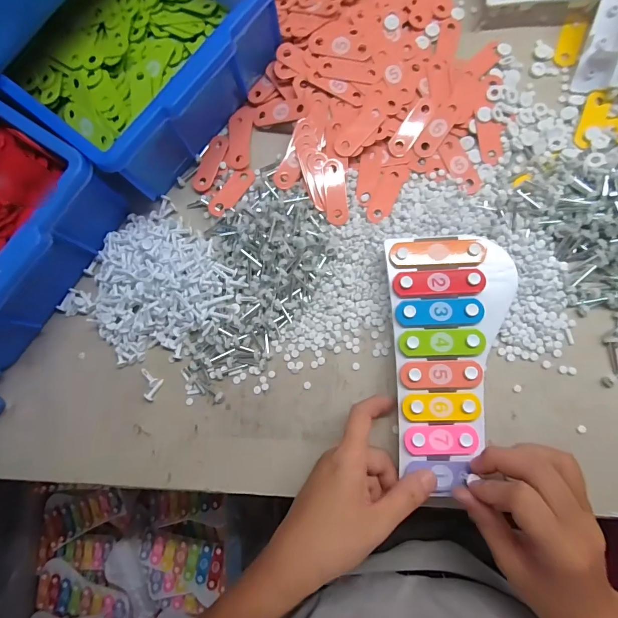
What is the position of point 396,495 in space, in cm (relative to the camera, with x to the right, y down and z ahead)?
(6.4, 13.8, 26.4)

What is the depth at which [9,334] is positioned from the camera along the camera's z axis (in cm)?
35.1

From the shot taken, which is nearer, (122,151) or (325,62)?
(122,151)

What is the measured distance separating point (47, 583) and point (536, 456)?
1.088 m

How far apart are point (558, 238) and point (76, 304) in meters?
0.500

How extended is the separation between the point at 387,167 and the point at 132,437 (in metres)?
0.387

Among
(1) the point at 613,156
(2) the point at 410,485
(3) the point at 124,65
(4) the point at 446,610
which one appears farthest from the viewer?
(3) the point at 124,65

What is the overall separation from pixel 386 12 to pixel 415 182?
19.3 centimetres

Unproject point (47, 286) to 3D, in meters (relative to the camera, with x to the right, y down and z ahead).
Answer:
(-0.265, -0.023, 0.361)

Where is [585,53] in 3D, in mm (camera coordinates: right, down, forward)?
(286, -264, 370)

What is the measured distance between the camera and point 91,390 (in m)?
0.378

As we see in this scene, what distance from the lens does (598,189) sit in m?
0.340

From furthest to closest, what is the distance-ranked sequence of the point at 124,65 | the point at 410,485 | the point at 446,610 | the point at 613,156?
the point at 124,65 > the point at 613,156 > the point at 446,610 > the point at 410,485

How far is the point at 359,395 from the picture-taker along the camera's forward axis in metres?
0.350

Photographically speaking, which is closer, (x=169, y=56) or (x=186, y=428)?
(x=186, y=428)

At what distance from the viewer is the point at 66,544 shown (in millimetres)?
847

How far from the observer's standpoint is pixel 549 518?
0.763 ft

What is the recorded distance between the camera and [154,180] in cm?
38.3

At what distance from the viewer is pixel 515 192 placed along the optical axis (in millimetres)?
362

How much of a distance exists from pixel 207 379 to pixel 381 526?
20.7cm

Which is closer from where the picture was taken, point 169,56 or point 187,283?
point 187,283

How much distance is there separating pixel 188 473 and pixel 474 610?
10.90 inches

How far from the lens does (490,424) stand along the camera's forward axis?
0.336 metres
